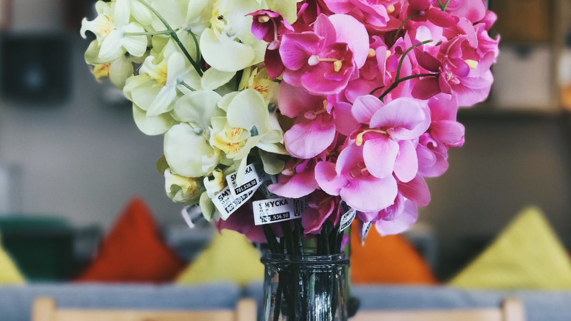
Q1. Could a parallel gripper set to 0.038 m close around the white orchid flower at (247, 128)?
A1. No.

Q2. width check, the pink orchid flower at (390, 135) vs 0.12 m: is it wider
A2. No.

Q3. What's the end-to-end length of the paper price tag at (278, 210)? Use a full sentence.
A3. Tip to tip, the paper price tag at (278, 210) measures about 0.057 m.

